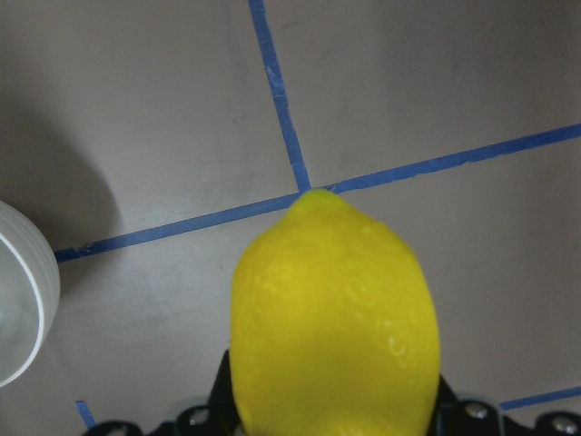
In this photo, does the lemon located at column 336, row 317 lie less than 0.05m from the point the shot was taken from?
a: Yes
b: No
b

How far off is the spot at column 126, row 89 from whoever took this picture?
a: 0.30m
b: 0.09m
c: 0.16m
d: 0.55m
a

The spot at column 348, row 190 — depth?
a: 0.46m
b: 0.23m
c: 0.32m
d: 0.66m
c

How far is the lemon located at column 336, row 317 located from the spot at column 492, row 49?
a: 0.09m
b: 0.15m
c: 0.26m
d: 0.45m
c

